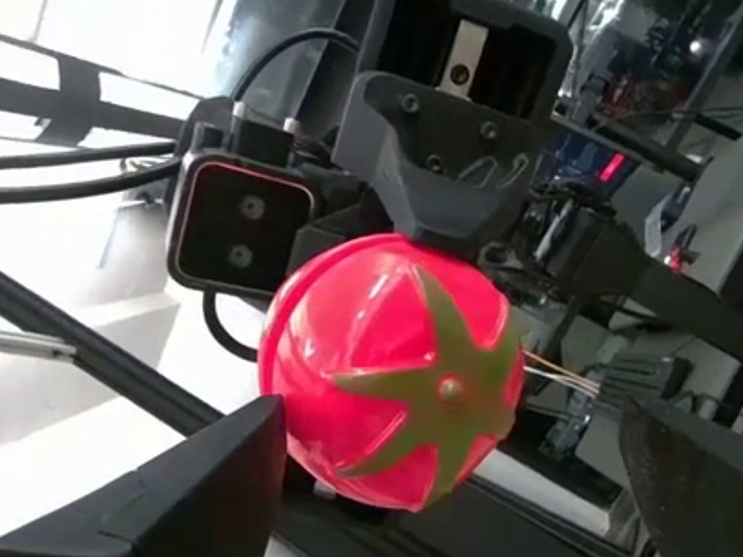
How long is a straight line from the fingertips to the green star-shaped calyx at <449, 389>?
0.9 cm.
